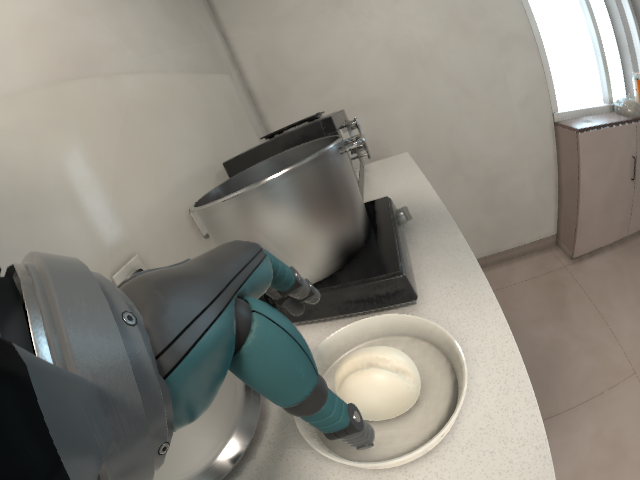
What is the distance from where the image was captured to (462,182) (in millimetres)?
1240

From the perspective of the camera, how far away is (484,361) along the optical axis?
23.8 cm

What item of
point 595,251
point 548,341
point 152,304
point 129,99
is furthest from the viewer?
point 595,251

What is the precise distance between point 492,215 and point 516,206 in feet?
0.548

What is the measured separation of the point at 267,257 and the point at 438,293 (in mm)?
310

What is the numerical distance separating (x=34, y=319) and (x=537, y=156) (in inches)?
66.19

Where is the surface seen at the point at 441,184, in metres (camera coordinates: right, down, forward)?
(0.631, -0.288, 1.269)

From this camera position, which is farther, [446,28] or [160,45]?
[446,28]

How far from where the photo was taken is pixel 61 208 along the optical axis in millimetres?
321

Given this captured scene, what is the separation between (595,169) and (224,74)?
1.908 meters

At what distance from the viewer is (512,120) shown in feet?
3.332

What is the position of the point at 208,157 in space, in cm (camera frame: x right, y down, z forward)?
(-36.4, -26.9, 79.3)

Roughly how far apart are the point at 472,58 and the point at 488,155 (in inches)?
19.76

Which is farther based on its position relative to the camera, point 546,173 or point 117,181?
point 546,173

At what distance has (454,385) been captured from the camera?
0.228 meters

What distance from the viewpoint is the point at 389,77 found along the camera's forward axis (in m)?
1.052

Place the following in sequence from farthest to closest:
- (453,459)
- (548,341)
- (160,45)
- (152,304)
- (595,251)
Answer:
(595,251) → (548,341) → (160,45) → (453,459) → (152,304)

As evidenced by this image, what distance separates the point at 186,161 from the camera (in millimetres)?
689

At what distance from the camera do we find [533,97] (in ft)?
3.020

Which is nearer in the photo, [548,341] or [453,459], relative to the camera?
[453,459]

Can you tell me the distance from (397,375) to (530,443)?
0.156 m

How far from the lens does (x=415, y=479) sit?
0.162m

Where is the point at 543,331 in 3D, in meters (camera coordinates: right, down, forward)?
(1.067, 0.437, 0.907)
